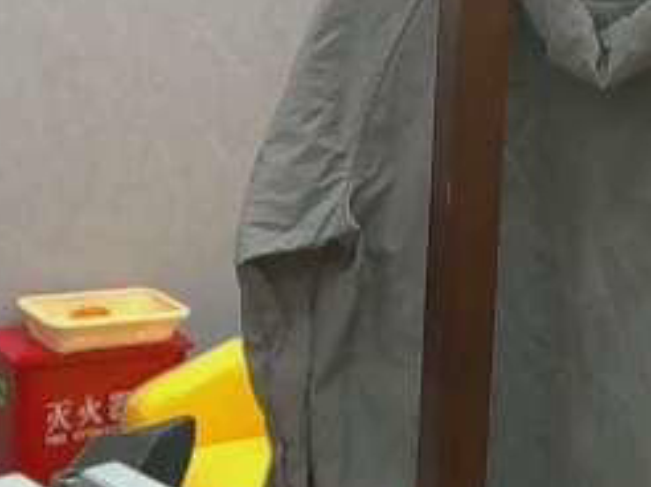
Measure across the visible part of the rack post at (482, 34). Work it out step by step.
Real size ≈ 4.4 cm
Edge pixels: (439, 33), (508, 36)
Size in pixels = √((508 − 439)² + (36 − 33)²) = 69 px
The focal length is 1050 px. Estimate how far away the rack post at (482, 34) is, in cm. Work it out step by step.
Depth = focal length × real size ÷ size in pixels = 1050 × 4.4 ÷ 69 = 67.0 cm
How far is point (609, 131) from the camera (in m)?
0.658
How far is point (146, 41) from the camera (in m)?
2.100
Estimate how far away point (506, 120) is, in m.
0.707
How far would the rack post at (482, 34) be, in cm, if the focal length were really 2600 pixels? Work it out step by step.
Depth = focal length × real size ÷ size in pixels = 2600 × 4.4 ÷ 69 = 165.8 cm
